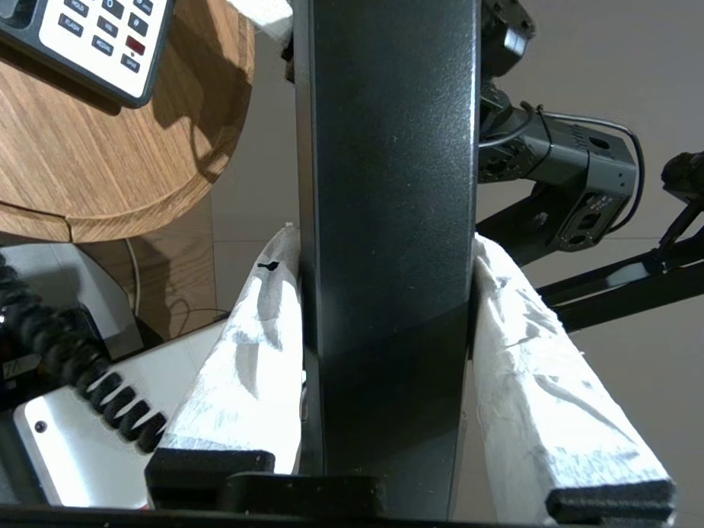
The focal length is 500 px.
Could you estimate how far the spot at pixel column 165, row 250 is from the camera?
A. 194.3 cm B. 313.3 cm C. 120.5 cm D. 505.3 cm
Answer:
C
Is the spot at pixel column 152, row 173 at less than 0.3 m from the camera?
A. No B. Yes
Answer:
A
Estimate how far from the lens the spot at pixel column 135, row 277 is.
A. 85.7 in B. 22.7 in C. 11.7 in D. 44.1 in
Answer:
D
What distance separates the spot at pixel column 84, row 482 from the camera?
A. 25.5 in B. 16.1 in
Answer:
B
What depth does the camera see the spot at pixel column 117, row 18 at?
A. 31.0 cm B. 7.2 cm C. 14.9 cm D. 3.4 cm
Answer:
A
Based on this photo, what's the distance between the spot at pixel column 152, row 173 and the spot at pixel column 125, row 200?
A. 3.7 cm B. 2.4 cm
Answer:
A
